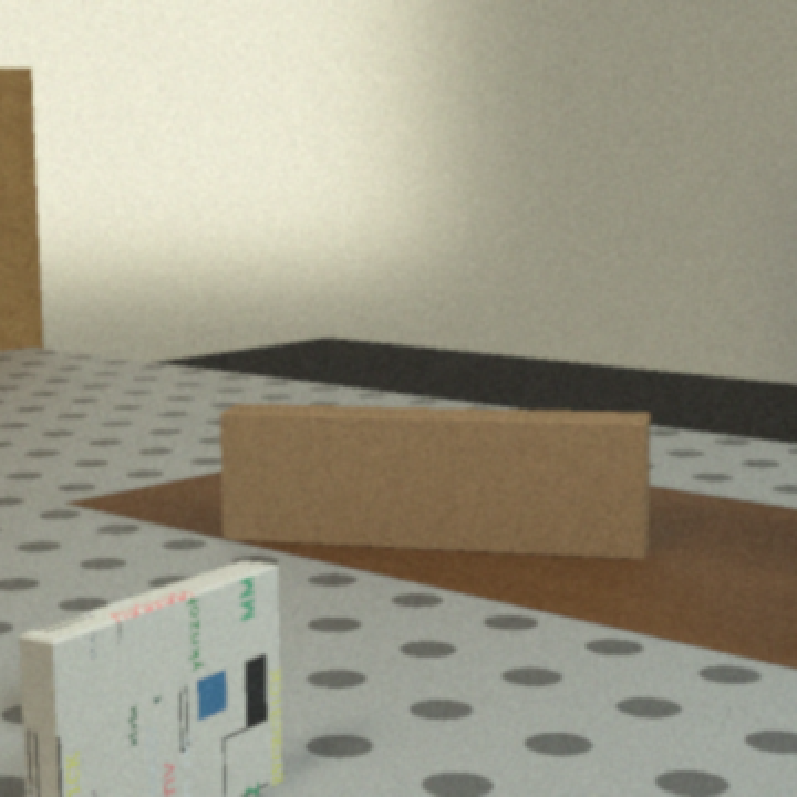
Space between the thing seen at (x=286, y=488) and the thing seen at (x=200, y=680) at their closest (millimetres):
256
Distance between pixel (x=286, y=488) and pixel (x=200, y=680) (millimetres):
296
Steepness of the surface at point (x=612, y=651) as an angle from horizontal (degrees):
0
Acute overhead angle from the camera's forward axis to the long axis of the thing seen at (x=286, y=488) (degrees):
78
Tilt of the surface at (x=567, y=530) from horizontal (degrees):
90
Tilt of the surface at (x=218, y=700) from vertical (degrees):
0
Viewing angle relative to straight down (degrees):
81
